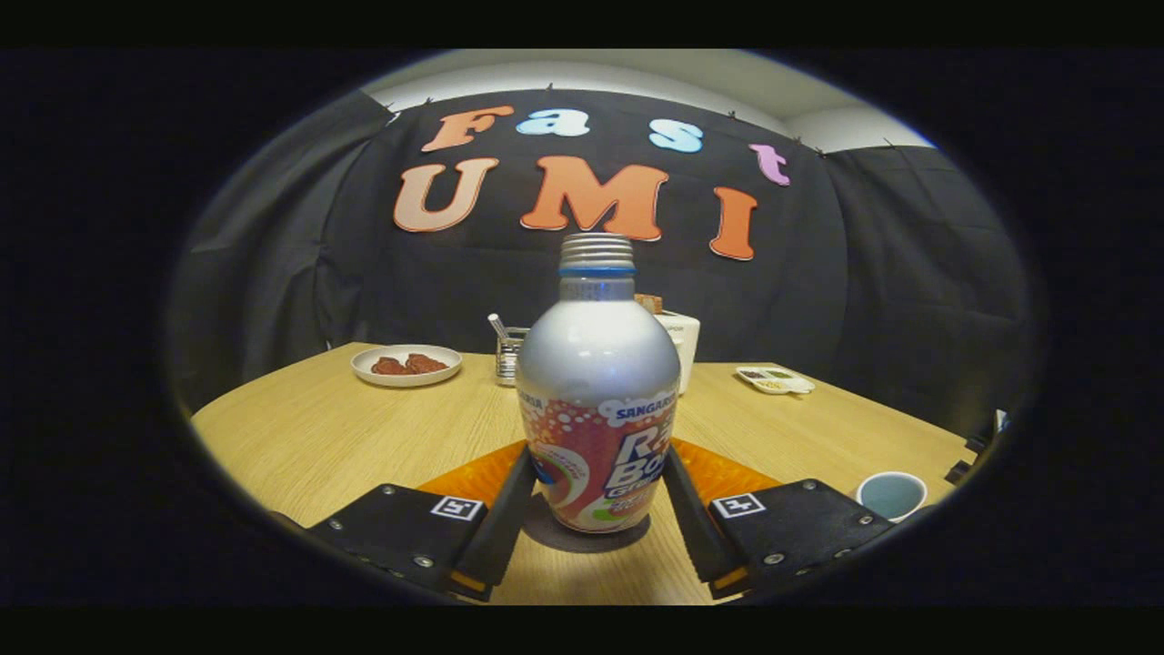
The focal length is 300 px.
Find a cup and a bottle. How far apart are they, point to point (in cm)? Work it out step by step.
Cup: pixel (506, 362), depth ≈ 45.0 cm
Bottle: pixel (600, 357), depth ≈ 9.4 cm
Difference in the image plane ≈ 13.6 cm
Depth difference = 45.0 − 9.4 = 35.6 cm
Straight-line distance = √(difference in the image plane² + depth difference²) = √(13.6² + 35.6²) = 38.1 cm
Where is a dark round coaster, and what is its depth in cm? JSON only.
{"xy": [604, 544], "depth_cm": 14.7}
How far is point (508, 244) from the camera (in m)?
0.672
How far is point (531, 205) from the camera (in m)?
0.657
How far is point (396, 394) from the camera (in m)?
0.355
